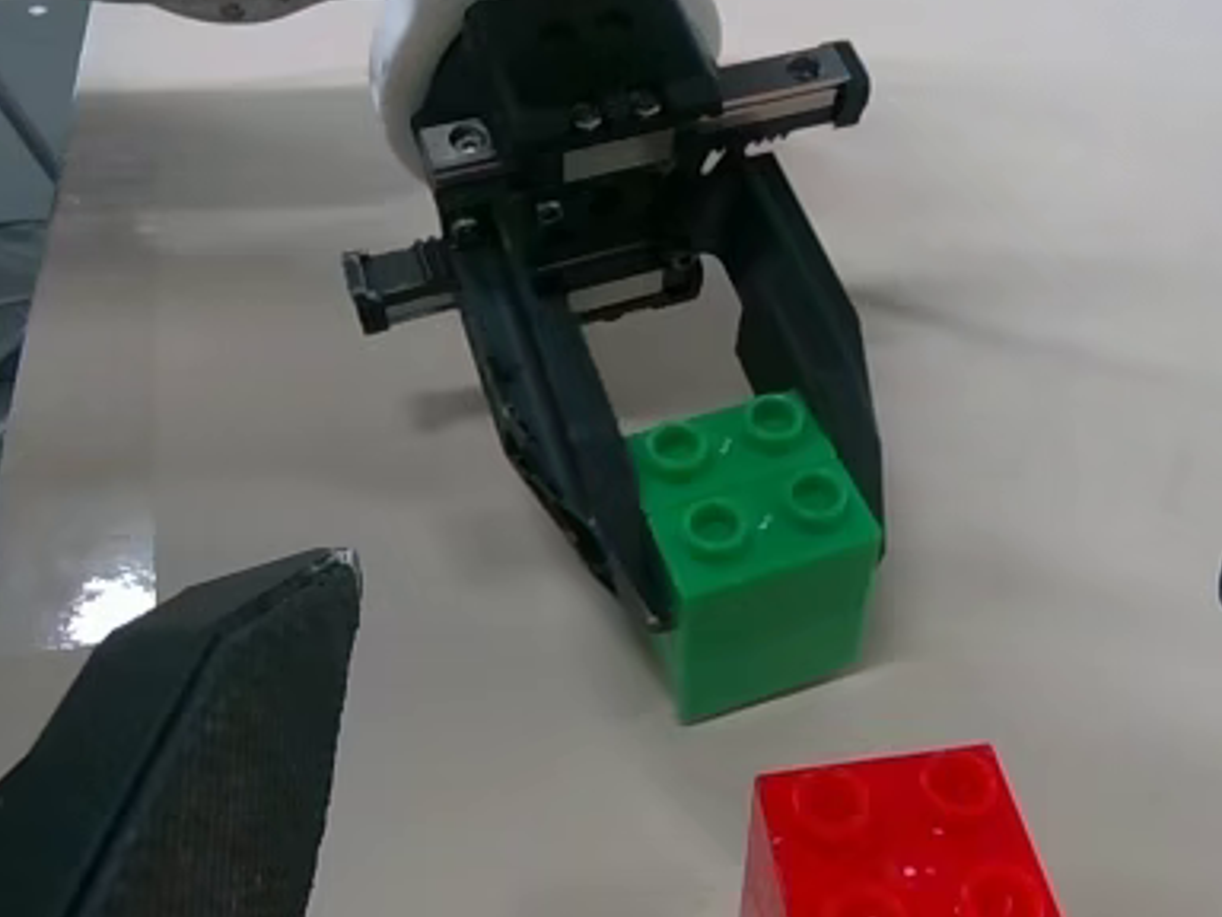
[request] What does the green cube measure across in centimetres? Just the number.
[reply] 3.1
[request] Need to know how long the green cube is before moving on. (in centimetres) Just the number.
[reply] 4.5
